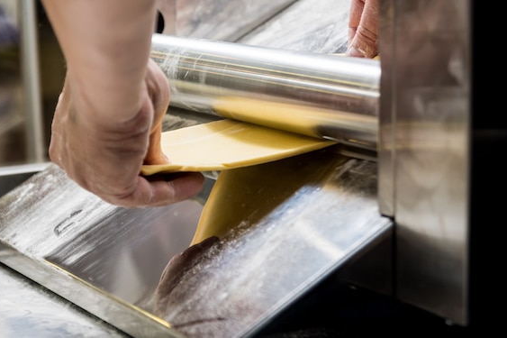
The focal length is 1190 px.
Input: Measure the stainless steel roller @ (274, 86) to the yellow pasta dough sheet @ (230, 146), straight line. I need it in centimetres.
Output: Roughly 6.5 cm.
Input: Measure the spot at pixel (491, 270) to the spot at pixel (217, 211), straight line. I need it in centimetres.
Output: Roughly 26.9 cm.
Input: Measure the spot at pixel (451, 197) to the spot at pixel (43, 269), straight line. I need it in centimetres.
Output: Roughly 40.6 cm.
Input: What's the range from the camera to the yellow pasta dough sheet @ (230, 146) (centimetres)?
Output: Roughly 103.7 cm.
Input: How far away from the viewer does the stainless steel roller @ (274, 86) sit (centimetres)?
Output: Roughly 104.0 cm.
